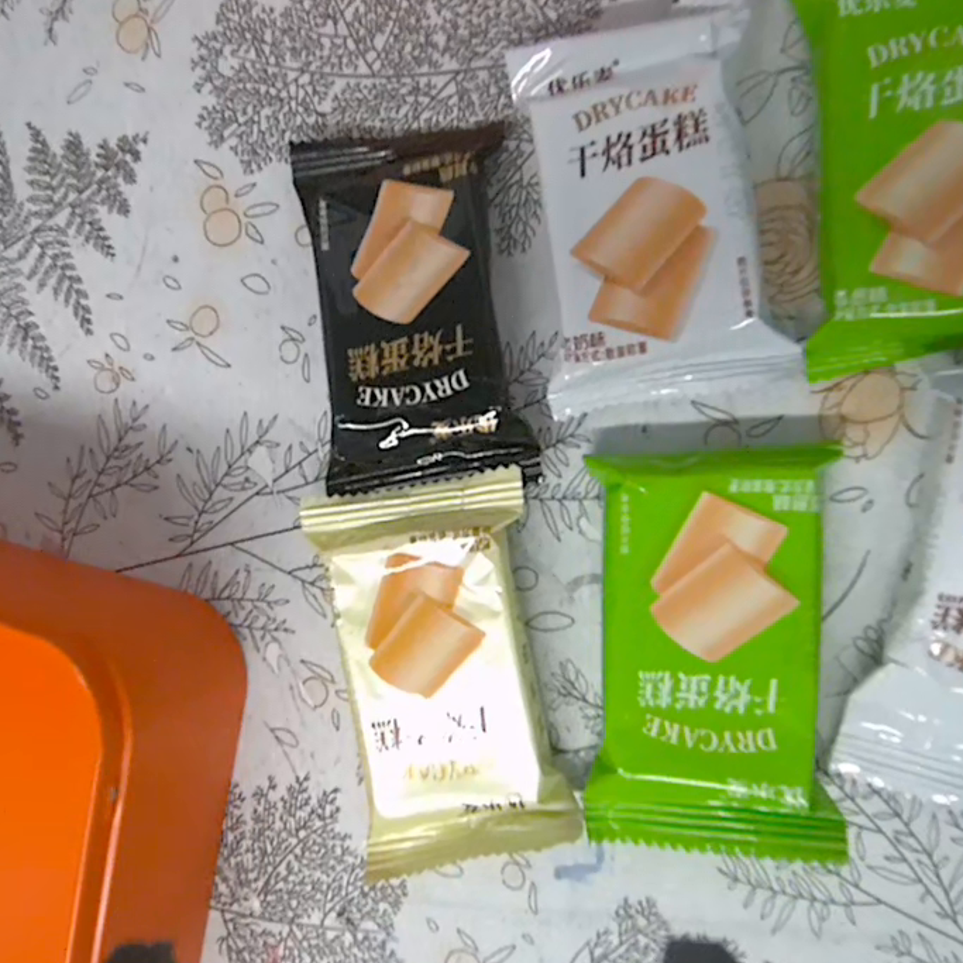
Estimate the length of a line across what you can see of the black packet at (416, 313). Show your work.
Real size ≈ 7.9 cm
Opposite edges: (398, 135), (433, 479)
Size in pixels = √((433 - 398)² + (479 - 135)²) = 346 px
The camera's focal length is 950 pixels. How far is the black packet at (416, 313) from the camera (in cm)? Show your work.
Depth = focal length × real size / size in pixels = 950 × 7.9 / 346 = 21.7 cm
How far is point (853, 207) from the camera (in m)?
0.20
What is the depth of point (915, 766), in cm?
19.5
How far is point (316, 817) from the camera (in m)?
0.24
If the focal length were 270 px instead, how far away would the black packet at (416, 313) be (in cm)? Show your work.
Depth = focal length × real size / size in pixels = 270 × 7.9 / 346 = 6.2 cm
